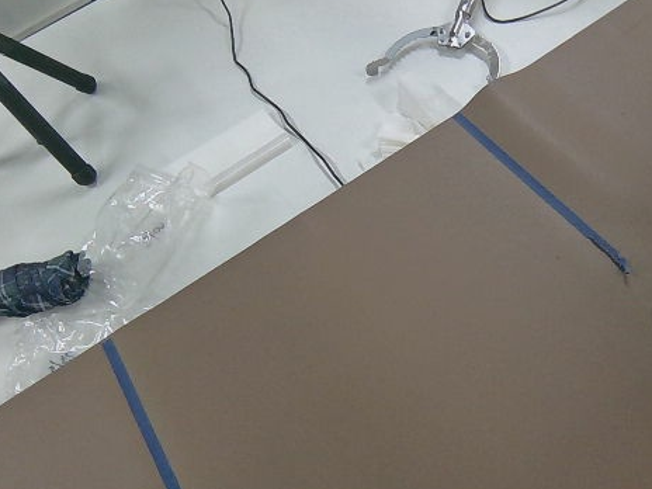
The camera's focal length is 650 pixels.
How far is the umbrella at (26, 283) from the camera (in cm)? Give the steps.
Real size ≈ 5.6 cm
Edges: (22, 263), (34, 312)
Size in pixels = √((34 - 22)² + (312 - 263)²) = 50 px
Depth = focal length · real size / size in pixels = 650 · 5.6 / 50 = 72.8 cm
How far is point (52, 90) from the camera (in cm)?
95.0
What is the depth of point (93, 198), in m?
0.828
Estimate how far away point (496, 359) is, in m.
0.533
